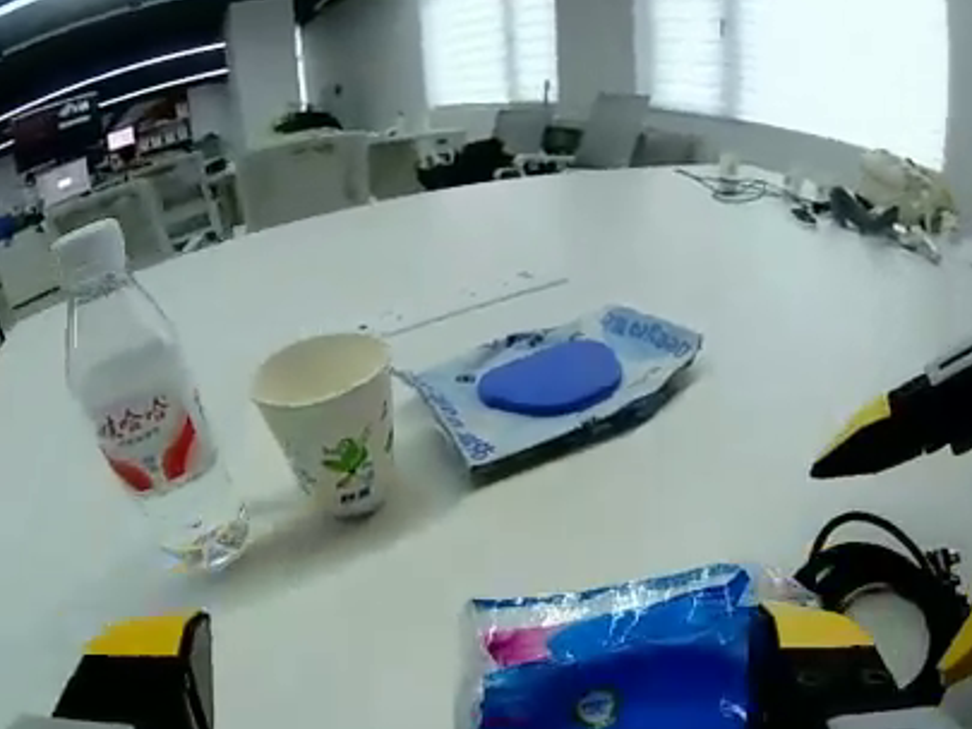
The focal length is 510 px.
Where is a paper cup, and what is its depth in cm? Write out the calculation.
Pixel: (303, 375)
Endpoints: (320, 337), (326, 512)
Apparent span = √((326 − 320)² + (512 − 337)²) = 175 px
Physical span ≈ 9.3 cm
Depth = focal length × physical span ÷ apparent span = 510 × 9.3 ÷ 175 = 27.1 cm
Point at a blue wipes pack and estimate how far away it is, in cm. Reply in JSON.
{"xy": [608, 696], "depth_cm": 15.6}
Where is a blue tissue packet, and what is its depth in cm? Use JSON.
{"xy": [495, 444], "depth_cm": 29.3}
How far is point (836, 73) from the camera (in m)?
1.43
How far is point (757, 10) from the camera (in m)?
1.57
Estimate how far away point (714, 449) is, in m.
0.29
